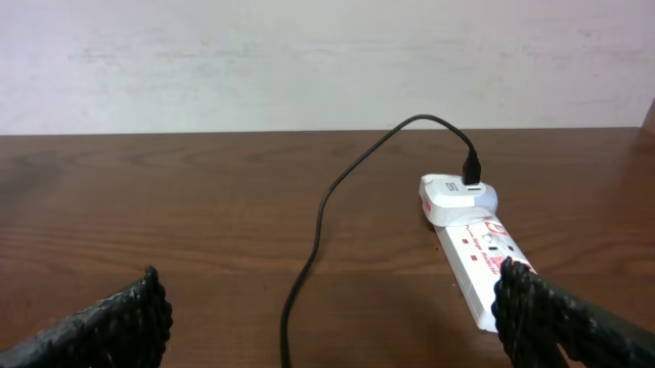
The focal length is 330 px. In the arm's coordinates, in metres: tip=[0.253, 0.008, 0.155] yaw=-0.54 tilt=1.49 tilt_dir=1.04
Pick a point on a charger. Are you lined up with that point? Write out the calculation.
Charger: pixel (319, 214)
Going straight down, the gripper lands: below the picture
Error right in the picture ≈ -0.013 m
Error up in the picture ≈ 0.258 m
Picture right, in the arm's axes = (cos(yaw), sin(yaw)) = (cos(-0.54), sin(-0.54)) = (0.858, -0.514)
Picture up, in the arm's axes = (-sin(yaw), cos(yaw)) = (0.514, 0.858)
Move = error right × picture right + error up × picture up = -0.013 × (0.858, -0.514) + 0.258 × (0.514, 0.858) = (0.121, 0.228) m
Goal = tip + move = (0.253, 0.008) + (0.121, 0.228) = (0.374, 0.236) m
Distance to move = √(0.121² + 0.228²) = 0.258 m
Lined up (within 0.02 m)? 0.258 ≥ 0.02, so no
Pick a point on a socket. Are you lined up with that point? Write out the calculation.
Socket: pixel (476, 260)
Going straight down, the gripper lands: below the picture
Error right in the picture ≈ 0.128 m
Error up in the picture ≈ 0.156 m
Picture right, in the arm's axes = (cos(yaw), sin(yaw)) = (cos(-0.54), sin(-0.54)) = (0.858, -0.514)
Picture up, in the arm's axes = (-sin(yaw), cos(yaw)) = (0.514, 0.858)
Move = error right × picture right + error up × picture up = 0.128 × (0.858, -0.514) + 0.156 × (0.514, 0.858) = (0.190, 0.068) m
Goal = tip + move = (0.253, 0.008) + (0.190, 0.068) = (0.443, 0.076) m
Distance to move = √(0.190² + 0.068²) = 0.202 m
Lined up (within 0.02 m)? 0.202 ≥ 0.02, so no
